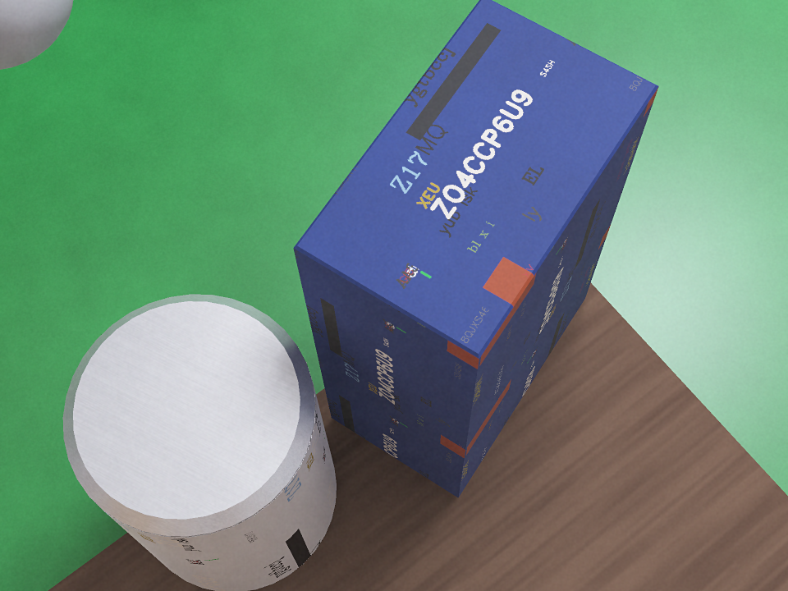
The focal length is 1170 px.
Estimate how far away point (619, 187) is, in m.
0.371
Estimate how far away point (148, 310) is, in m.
0.352
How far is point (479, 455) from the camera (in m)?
0.427
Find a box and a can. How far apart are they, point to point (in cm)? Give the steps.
Box: at (468, 239), depth ≈ 30.9 cm
Can: at (203, 441), depth ≈ 33.6 cm
Gap across the image ≈ 9.3 cm
Depth gap = 33.6 − 30.9 = 2.7 cm
Distance = √(gap across the image² + depth gap²) = √(9.3² + 2.7²) = 9.7 cm
